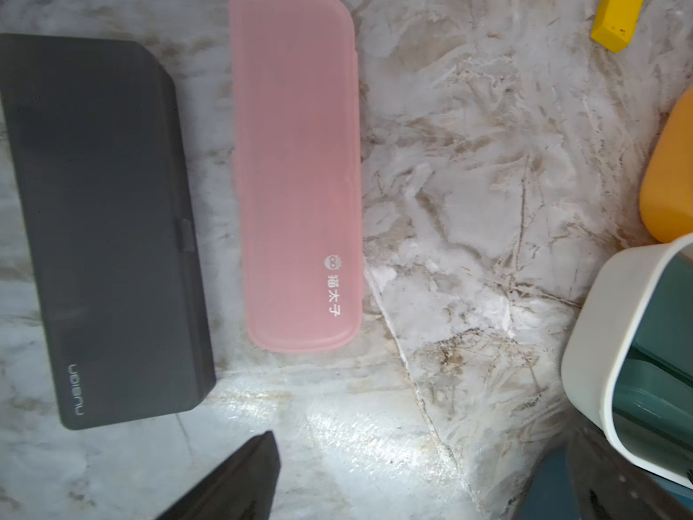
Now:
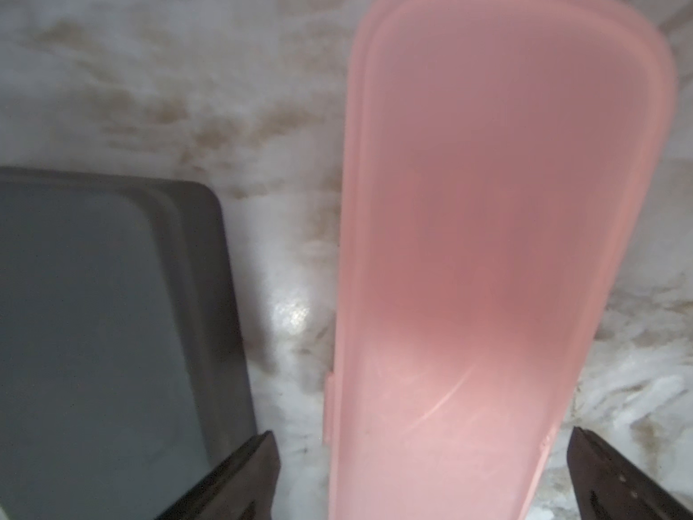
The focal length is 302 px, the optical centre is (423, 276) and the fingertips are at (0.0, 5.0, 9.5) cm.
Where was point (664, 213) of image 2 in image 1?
[384, 80]
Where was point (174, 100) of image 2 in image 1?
[152, 36]
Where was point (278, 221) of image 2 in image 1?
[203, 89]
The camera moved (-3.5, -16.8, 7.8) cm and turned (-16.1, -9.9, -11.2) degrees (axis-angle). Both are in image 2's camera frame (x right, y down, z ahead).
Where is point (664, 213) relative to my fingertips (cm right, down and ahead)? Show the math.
In image 1: (384, 80)
Lens distortion: small, but non-square pixels can throw off triangulation
Depth by eye ≈ 9.2 cm
Right of the camera = (x - centre x) * depth / focal length = (664 - 423) * 9.2 / 302 = 7.3 cm
Down from the camera = (y - centre y) * depth / focal length = (213 - 276) * 9.2 / 302 = -1.9 cm
From the fingertips = (right, down, depth) - fingertips = (7.3, -1.9, 9.2) - (0.0, 5.0, 9.5) = (7.3, -6.9, -0.3) cm
Between the fingers? no
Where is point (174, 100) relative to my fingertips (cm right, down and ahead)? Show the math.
In image 1: (152, 36)
Lens distortion: small, but non-square pixels can throw off triangulation
Depth by eye ≈ 7.8 cm
Right of the camera ≈ -6.4 cm
Down from the camera ≈ -4.3 cm
From the fingertips = (right, down, depth) - fingertips = (-6.4, -4.3, 7.8) - (0.0, 5.0, 9.5) = (-6.4, -9.3, -1.7) cm
Between the fingers? no
